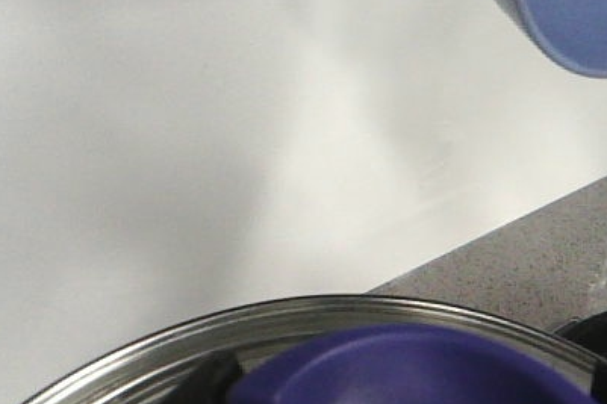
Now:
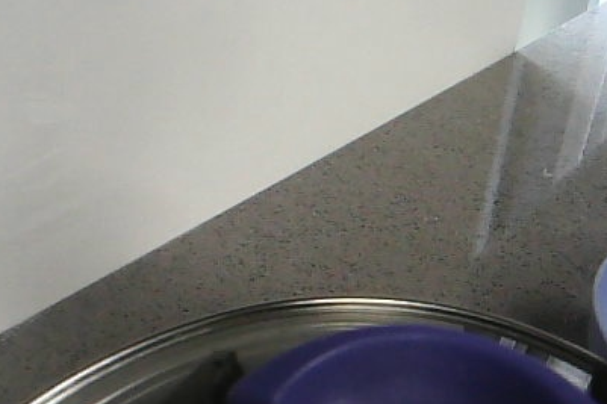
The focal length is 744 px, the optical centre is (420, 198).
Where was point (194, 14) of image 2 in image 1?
[546, 69]
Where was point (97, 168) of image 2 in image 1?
[467, 173]
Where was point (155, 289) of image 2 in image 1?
[487, 264]
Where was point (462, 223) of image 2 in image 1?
out of view
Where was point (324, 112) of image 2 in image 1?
out of view
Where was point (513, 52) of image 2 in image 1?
out of view
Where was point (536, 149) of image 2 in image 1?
out of view
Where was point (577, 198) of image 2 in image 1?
out of view
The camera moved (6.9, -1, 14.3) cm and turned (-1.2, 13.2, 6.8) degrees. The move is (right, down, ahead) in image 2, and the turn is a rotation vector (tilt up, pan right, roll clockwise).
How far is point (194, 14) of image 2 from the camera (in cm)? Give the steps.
Match in image 1: (546, 69)
Lens distortion: small
Corrected for the turn = (546, 69) rotated by (1.2, -13.2, -6.8) degrees = (357, 50)
Disparity in x = 357 - 194 = 163 px
Pixels from centre = 357 - 420 = -63 px
Depth = (focal length * move right - pixels from centre * move ahead) / disparity = (744 * 6.9 - (-63) * 14.3) / 163 = (5133.6 - (-900.9)) / 163 = 6034.5 / 163 = 37.0 cm
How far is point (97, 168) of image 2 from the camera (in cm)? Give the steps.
Match in image 1: (467, 173)
Lens distortion: small
Corrected for the turn = (467, 173) rotated by (1.2, -13.2, -6.8) degrees = (290, 162)
Disparity in x = 290 - 97 = 193 px
Pixels from centre = 290 - 420 = -130 px
Depth = (focal length * move right - pixels from centre * move ahead) / disparity = (744 * 6.9 - (-130) * 14.3) / 193 = (5133.6 - (-1859)) / 193 = 6992.6 / 193 = 36.2 cm
